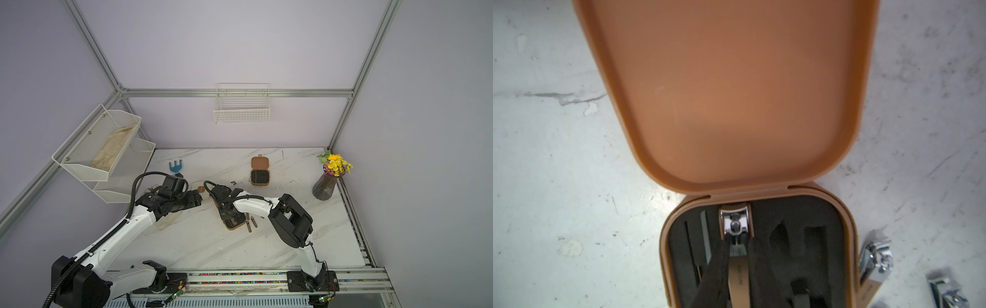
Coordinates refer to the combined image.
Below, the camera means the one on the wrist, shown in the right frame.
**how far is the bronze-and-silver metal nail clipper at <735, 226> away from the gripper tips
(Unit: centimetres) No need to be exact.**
Looks like 2 centimetres.

